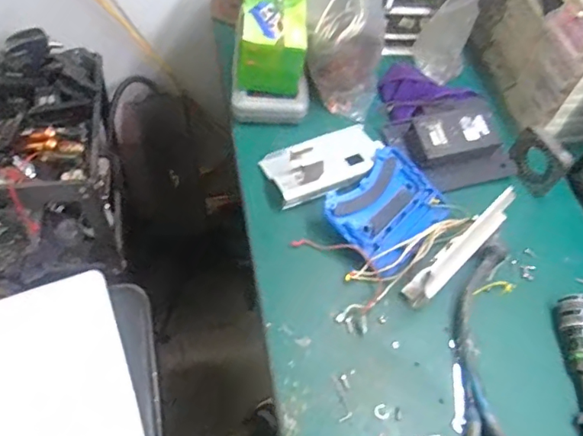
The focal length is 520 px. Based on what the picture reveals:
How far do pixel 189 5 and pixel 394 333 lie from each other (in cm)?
84.0

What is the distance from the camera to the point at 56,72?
101.8 cm

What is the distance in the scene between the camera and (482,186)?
864 mm

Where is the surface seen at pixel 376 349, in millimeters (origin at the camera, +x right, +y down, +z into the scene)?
(116, 179, 705)

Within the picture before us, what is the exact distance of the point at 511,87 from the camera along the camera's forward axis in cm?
92.1

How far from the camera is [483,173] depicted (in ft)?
2.86

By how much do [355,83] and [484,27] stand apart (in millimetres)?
282

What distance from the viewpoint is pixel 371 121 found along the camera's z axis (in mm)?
918

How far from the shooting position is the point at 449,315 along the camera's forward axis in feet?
2.42

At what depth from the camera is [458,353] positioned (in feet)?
2.33

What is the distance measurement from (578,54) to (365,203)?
376mm

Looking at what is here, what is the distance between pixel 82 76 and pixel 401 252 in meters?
0.72

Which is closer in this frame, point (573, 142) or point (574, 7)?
point (574, 7)

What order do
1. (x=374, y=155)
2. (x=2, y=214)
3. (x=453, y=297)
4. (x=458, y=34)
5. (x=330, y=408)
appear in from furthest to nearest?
(x=2, y=214)
(x=458, y=34)
(x=374, y=155)
(x=453, y=297)
(x=330, y=408)

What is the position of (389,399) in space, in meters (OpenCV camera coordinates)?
(0.127, 0.234, 0.672)

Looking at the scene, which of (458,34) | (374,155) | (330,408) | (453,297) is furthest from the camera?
(458,34)

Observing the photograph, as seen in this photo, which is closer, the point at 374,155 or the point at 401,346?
the point at 401,346

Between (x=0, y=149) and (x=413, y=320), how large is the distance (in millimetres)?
797

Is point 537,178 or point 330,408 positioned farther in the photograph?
point 537,178

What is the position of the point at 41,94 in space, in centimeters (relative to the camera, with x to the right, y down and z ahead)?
(-48.6, -24.0, 100.9)

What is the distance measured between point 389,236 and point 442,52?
0.39 meters

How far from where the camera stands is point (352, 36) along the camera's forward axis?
2.668 feet

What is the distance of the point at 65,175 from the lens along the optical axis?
3.121 ft
